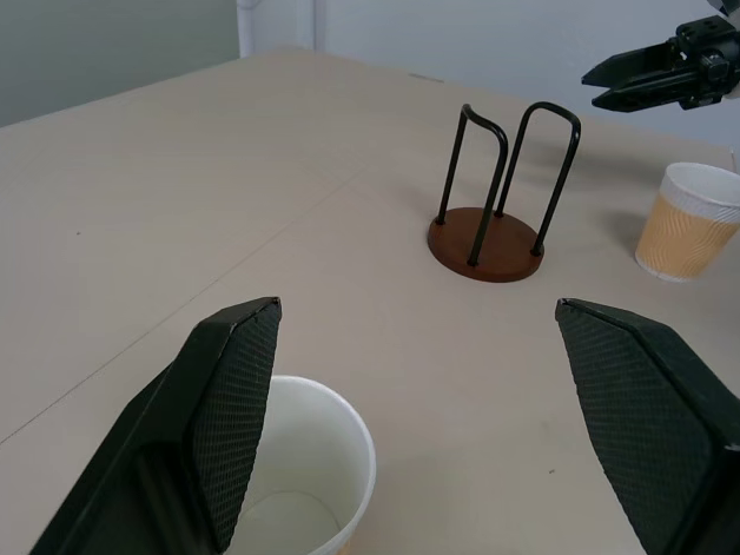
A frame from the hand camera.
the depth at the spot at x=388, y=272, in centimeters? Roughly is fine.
That's 38cm.
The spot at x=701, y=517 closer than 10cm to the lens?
yes
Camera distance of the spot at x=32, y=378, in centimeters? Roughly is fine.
It's 29cm away.
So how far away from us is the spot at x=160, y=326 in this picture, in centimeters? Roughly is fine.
33cm, roughly.
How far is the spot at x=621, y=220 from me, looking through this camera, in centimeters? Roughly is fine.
It's about 46cm away.
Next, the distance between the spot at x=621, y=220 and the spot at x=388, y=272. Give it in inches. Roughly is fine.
It comes to 10in.
